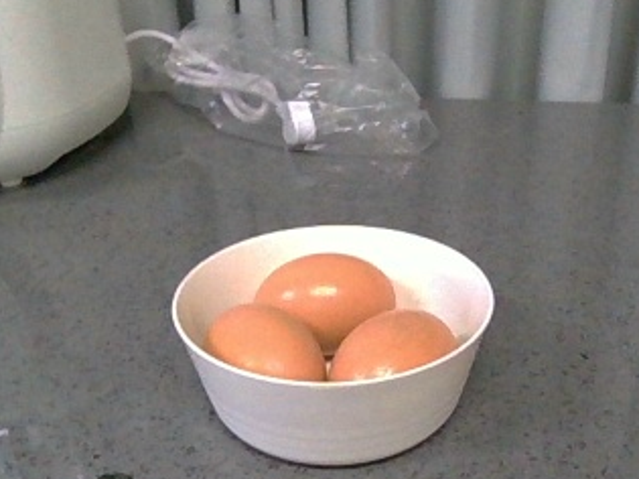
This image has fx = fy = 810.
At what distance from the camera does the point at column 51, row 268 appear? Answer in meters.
0.442 m or so.

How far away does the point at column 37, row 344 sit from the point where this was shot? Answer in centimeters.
Somewhere near 37.2 cm.

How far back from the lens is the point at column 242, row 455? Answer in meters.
0.296 m, roughly.

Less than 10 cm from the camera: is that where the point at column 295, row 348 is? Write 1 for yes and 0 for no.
0

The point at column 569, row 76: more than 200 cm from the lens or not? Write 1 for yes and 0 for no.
0

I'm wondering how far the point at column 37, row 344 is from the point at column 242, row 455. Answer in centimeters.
Just about 12.9 cm.

